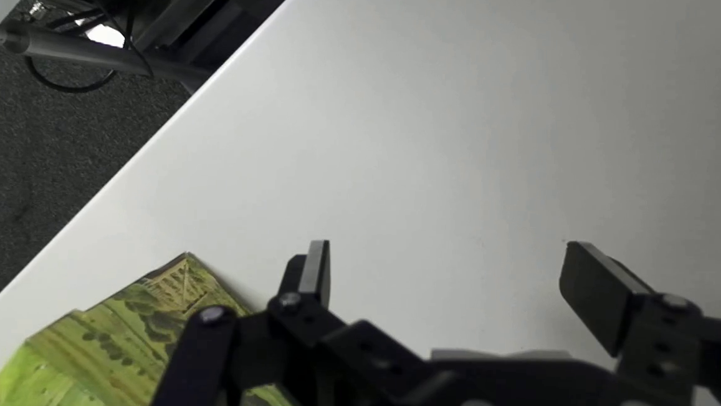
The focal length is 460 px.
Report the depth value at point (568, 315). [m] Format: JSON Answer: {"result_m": 0.286}
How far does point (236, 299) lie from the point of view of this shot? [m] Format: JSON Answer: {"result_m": 0.309}
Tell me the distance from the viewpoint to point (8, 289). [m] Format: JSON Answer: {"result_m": 0.324}
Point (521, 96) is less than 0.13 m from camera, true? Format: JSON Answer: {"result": false}
